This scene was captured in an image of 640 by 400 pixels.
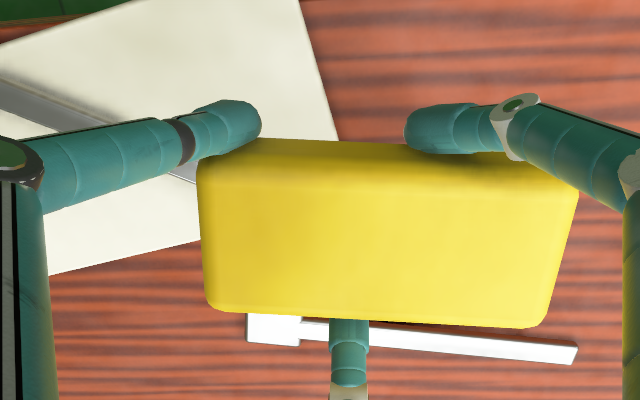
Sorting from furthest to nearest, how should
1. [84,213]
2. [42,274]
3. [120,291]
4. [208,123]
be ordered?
[120,291]
[84,213]
[208,123]
[42,274]

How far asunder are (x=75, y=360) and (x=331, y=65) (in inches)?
11.28

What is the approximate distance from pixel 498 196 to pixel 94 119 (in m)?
0.22

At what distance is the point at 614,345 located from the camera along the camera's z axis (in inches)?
13.50

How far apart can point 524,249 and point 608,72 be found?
158 millimetres

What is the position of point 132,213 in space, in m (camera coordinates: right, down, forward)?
(-0.114, 0.008, 0.308)

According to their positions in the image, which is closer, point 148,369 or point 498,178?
point 498,178

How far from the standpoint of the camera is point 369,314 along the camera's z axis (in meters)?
0.17

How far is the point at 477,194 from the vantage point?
15.1 cm

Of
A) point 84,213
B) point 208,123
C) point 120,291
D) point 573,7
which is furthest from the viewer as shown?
point 120,291

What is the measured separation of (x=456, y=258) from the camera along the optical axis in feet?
0.53

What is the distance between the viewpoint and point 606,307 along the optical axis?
329 millimetres

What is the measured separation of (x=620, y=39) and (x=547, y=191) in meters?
0.16

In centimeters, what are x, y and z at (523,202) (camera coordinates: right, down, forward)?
(6.1, 0.1, 15.2)

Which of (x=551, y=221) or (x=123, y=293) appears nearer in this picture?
(x=551, y=221)

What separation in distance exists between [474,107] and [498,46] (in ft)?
0.44

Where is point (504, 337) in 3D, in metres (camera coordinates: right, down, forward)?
(0.123, 0.092, 0.338)

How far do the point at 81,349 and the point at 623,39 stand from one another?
395 mm

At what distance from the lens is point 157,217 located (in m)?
0.31

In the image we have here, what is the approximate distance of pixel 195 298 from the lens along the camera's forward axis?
0.34 meters

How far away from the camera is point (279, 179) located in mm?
153

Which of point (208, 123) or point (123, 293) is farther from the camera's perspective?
point (123, 293)

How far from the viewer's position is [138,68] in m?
0.27
